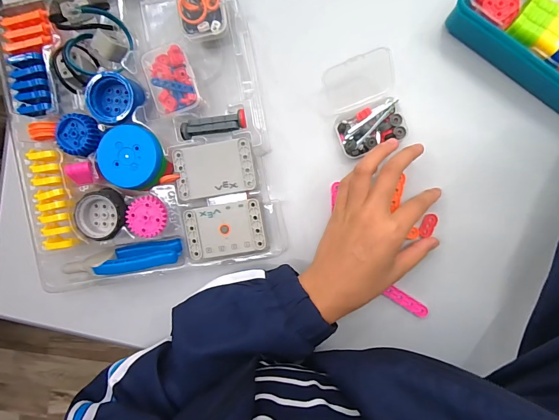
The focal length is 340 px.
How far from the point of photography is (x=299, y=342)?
29.0 cm

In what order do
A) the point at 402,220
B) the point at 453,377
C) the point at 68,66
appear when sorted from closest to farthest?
the point at 453,377, the point at 402,220, the point at 68,66

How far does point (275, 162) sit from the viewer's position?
35.1 cm

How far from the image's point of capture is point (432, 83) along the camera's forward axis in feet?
1.101

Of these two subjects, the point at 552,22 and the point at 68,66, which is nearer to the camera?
the point at 552,22

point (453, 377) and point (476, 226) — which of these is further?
point (476, 226)

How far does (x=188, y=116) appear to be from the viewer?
1.071 feet

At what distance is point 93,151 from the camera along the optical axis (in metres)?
0.332

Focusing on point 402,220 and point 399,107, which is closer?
point 402,220

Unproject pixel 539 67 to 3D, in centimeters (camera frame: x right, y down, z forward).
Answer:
(22.6, -12.4, 29.1)

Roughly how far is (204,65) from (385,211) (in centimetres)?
25.4

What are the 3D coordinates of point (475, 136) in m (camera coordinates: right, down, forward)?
(0.195, -0.073, 0.333)

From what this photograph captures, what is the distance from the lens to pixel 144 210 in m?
0.325

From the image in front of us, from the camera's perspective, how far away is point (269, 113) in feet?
1.148

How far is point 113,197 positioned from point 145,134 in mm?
70

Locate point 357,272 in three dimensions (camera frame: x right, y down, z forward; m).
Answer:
(0.065, 0.052, 0.281)

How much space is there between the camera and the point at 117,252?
35.7cm

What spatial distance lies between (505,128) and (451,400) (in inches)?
10.54

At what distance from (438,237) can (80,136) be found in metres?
0.370

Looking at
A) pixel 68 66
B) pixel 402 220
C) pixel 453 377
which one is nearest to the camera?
pixel 453 377

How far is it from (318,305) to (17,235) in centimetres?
37.4

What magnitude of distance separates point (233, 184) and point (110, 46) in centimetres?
17.8

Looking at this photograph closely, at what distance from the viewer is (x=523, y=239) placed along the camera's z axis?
0.333 m
